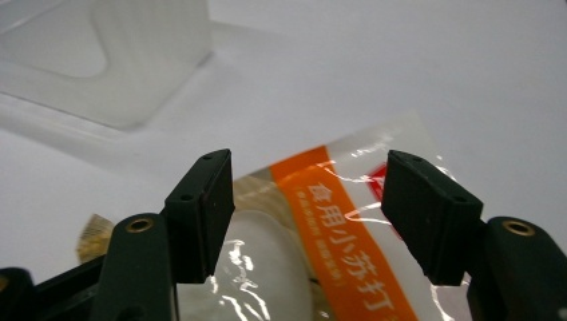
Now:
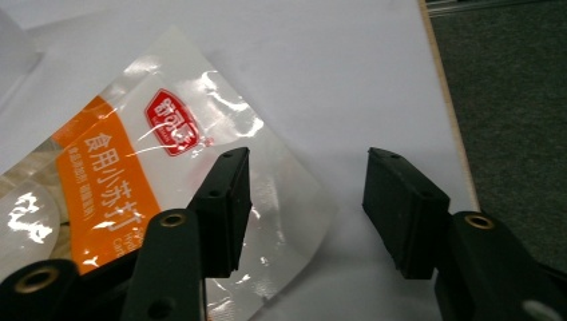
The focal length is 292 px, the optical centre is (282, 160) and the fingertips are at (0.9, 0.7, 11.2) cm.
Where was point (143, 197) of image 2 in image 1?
[389, 280]
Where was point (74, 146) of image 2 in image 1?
[300, 190]
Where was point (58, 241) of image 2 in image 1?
[314, 300]
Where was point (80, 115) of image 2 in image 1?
[299, 156]
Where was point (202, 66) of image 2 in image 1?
[431, 150]
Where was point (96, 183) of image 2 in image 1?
[331, 243]
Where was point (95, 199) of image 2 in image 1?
[338, 263]
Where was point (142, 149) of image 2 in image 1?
[366, 217]
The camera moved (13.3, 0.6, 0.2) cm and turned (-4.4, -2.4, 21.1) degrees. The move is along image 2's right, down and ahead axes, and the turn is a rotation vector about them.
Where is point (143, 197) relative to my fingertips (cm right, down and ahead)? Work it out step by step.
Same point in image 1: (389, 280)
Lens distortion: small
With the camera's turn undone = (389, 280) rotated by (4.4, 2.4, -21.1) degrees = (432, 209)
Disparity in x = 432 - 143 = 289 px
Pixels from centre = 432 - 282 = 150 px
Depth = (focal length * move right - pixels from centre * move ahead) / disparity = (292 * 13.3 - 150 * 0.2) / 289 = (3883.6 - 30) / 289 = 3853.6 / 289 = 13.3 cm
Right of the camera = (x - centre x) * depth / focal length = (143 - 282) * 13.3 / 292 = -6.3 cm
Down from the camera = (y - centre y) * depth / focal length = (197 - 160) * 13.3 / 292 = 1.7 cm
Offset = (right, down, depth) - fingertips = (-6.3, 1.7, 13.3) - (0.9, 0.7, 11.2) = (-7.2, 1.0, 2.1) cm
If I closed now, would that point be between the fingertips? no
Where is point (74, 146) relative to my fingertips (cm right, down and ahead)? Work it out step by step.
Same point in image 1: (300, 190)
Lens distortion: small
With the camera's turn undone = (300, 190) rotated by (4.4, 2.4, -21.1) degrees = (317, 157)
Disparity in x = 317 - 74 = 243 px
Pixels from centre = 317 - 282 = 35 px
Depth = (focal length * move right - pixels from centre * move ahead) / disparity = (292 * 13.3 - 35 * 0.2) / 243 = (3883.6 - 7) / 243 = 3876.6 / 243 = 16.0 cm
Right of the camera: about -11.6 cm
Down from the camera: about -0.8 cm
Offset = (right, down, depth) - fingertips = (-11.6, -0.8, 16.0) - (0.9, 0.7, 11.2) = (-12.5, -1.5, 4.8) cm
If I closed now, would that point be between the fingertips? no
